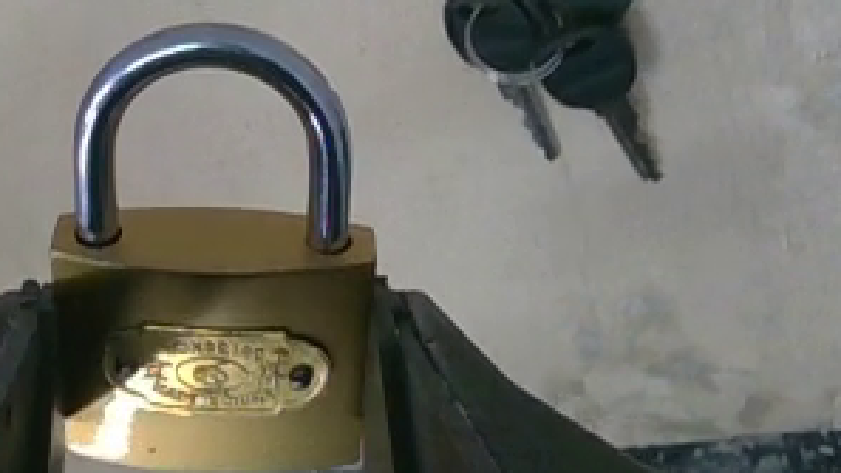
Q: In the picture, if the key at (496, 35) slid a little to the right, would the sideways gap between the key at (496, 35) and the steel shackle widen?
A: yes
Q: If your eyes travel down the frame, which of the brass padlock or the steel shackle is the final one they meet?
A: the brass padlock
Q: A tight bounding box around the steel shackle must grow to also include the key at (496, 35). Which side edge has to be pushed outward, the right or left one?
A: right
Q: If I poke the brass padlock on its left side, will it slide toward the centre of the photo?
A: yes
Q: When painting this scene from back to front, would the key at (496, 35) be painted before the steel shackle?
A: yes
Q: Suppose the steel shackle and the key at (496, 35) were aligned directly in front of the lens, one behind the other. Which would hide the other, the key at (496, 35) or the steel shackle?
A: the steel shackle
